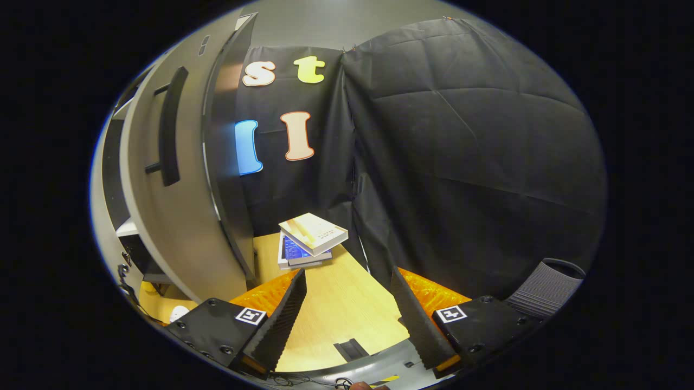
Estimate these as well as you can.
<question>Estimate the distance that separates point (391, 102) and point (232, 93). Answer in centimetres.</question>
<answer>Roughly 63.8 centimetres</answer>
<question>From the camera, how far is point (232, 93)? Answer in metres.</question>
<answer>Roughly 0.364 metres</answer>
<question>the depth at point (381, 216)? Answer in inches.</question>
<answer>Roughly 37.6 inches</answer>
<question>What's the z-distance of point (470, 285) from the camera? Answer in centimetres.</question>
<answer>Roughly 52.3 centimetres</answer>
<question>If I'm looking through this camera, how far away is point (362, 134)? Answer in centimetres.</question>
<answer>Roughly 88.3 centimetres</answer>
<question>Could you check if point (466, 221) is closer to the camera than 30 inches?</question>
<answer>Yes</answer>
